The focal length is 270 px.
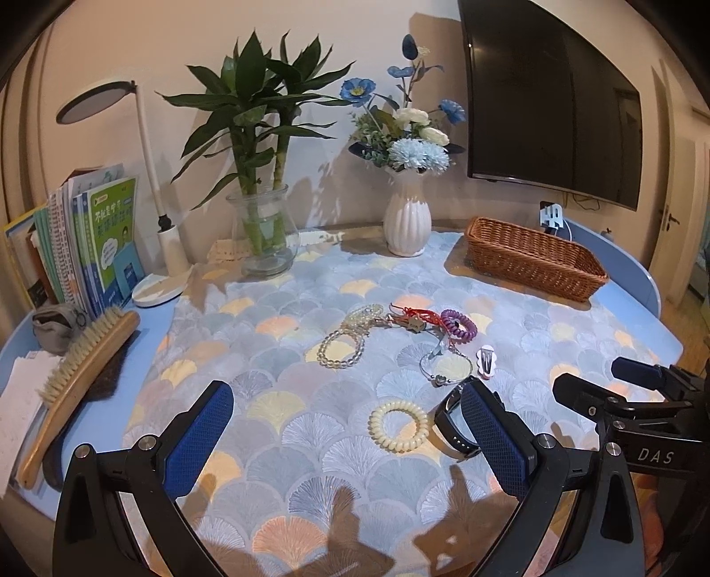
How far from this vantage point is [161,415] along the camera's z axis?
235mm

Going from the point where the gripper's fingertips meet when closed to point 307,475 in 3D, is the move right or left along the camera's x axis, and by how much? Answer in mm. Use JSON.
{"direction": "left", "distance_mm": 35}

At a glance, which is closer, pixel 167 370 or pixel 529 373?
pixel 529 373

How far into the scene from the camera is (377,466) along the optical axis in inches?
7.89

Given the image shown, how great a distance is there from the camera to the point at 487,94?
0.376 m

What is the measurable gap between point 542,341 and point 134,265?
0.813 meters

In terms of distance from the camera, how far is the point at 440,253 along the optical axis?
0.531 metres

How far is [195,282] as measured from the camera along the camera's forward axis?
476 mm

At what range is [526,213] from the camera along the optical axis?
661 mm

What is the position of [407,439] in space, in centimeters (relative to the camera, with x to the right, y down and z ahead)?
(5.2, 12.2, 22.1)

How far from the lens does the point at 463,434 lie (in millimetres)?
216

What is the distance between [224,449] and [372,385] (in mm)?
164

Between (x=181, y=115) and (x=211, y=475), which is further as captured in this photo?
(x=181, y=115)

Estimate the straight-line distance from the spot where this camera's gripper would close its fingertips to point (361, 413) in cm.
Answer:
13.7

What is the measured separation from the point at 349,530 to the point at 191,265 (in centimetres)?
57.2

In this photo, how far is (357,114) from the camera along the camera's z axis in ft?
1.408

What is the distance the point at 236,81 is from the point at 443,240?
1.656ft

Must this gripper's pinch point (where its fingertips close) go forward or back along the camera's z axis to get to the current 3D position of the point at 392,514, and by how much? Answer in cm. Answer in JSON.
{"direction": "forward", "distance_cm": 3.3}

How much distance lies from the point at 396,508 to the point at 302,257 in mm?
467

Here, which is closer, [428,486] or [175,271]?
[428,486]

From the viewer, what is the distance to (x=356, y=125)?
0.429m

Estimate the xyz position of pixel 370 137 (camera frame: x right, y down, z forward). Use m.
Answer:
(0.038, -0.298, 0.428)

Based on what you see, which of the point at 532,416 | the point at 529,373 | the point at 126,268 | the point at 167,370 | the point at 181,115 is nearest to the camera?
the point at 532,416

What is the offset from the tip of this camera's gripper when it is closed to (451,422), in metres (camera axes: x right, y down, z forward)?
(0.088, 0.068, 0.078)

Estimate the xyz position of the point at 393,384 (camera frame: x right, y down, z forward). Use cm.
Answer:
(4.6, 8.4, 27.6)

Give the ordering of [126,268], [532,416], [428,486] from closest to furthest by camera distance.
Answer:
[428,486] → [532,416] → [126,268]

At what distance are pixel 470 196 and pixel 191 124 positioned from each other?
67.2 cm
